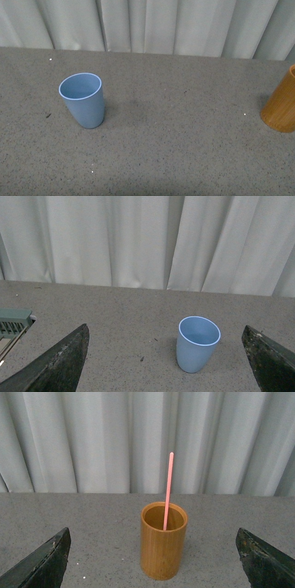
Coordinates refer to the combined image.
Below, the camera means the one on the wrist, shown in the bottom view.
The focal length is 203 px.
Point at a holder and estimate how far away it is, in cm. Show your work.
Location: (164, 548)
Endpoints: (141, 541), (183, 541)
Size in pixels = 183 − 141 = 42 px
Actual size ≈ 7.5 cm
Depth = focal length × actual size ÷ size in pixels = 203 × 7.5 ÷ 42 = 36.2 cm
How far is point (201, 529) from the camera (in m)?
0.510
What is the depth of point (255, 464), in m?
0.645
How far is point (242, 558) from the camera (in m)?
0.095
